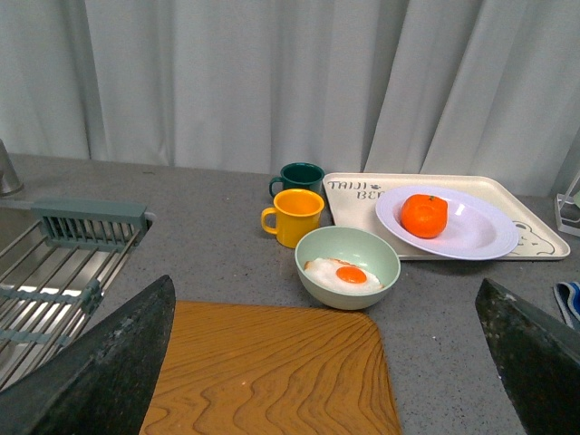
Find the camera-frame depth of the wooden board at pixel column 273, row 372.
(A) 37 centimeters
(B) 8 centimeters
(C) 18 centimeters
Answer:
(A)
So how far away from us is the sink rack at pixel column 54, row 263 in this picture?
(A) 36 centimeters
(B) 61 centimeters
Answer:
(B)
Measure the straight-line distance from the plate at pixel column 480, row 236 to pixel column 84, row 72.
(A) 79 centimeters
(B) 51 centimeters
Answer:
(A)
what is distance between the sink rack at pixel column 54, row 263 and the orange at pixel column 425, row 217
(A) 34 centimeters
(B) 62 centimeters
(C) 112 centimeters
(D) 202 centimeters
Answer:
(B)
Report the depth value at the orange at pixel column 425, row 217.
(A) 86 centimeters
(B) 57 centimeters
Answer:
(B)
